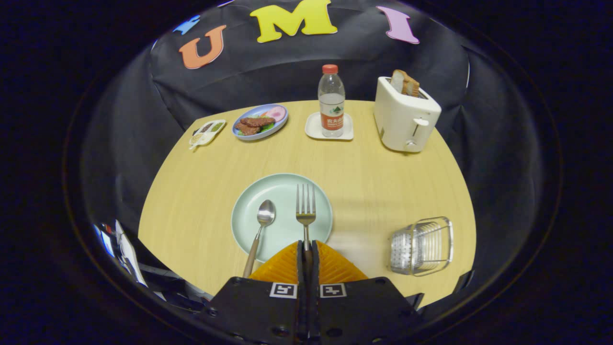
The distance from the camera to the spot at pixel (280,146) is 42.5 cm.
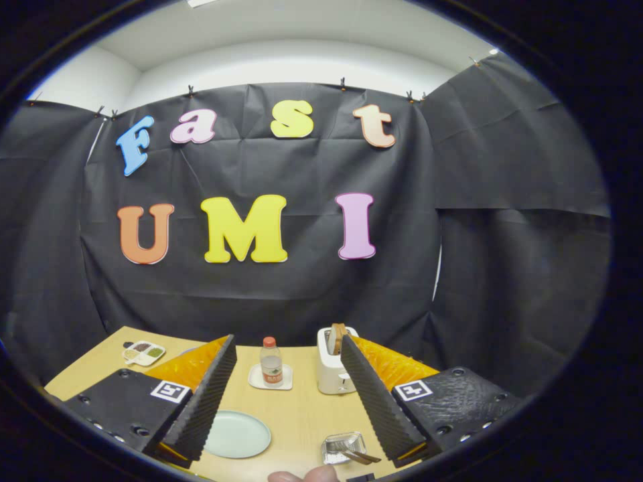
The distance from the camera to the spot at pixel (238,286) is 81.6 cm.
